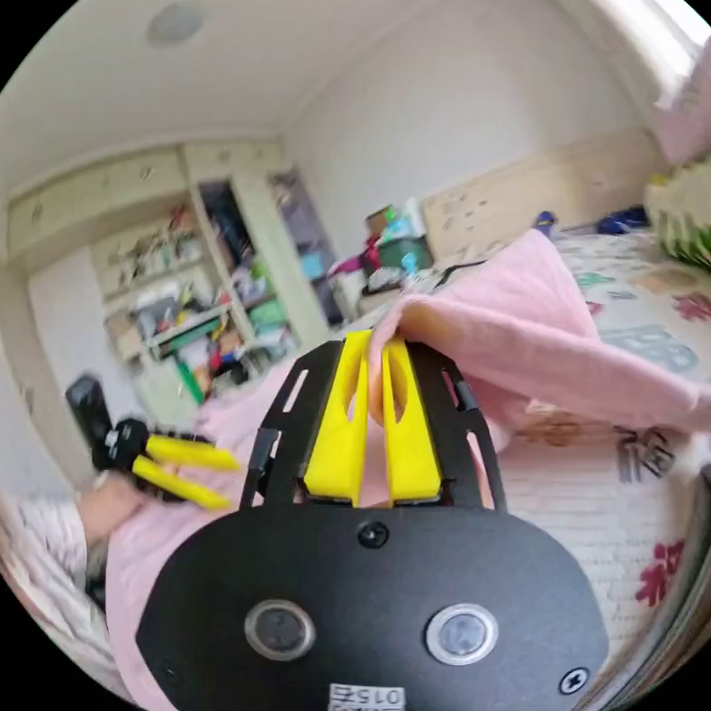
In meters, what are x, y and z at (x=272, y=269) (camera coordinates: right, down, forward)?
(-1.403, -1.416, 3.979)

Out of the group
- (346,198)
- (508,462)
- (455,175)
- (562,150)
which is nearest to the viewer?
(508,462)

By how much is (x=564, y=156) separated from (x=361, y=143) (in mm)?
2889

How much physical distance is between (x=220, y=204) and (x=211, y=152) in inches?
37.62

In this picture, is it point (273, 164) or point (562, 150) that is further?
point (273, 164)

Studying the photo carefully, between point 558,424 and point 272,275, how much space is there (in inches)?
169.13

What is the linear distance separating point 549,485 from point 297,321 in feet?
14.14

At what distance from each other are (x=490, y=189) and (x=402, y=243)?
1.30 m

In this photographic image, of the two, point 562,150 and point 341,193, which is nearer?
point 562,150

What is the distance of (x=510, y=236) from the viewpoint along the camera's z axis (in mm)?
2372

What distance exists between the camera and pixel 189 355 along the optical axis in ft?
11.74

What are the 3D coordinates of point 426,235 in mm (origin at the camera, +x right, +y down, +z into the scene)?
(978, -1674, 3218)

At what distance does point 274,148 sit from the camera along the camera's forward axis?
148.01 inches

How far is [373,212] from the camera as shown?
361.4 centimetres

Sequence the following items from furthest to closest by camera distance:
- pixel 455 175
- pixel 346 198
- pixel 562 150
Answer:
1. pixel 346 198
2. pixel 455 175
3. pixel 562 150

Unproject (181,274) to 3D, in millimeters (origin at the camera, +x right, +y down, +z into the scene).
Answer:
(-3010, -1326, 3661)

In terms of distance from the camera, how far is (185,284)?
3711 mm

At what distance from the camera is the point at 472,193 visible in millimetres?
2539

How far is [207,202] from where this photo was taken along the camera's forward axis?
337.6 cm

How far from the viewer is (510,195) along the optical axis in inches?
88.21

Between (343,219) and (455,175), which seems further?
(343,219)

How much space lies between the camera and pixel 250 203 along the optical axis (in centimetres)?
362.8

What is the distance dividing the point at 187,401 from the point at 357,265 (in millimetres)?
3311
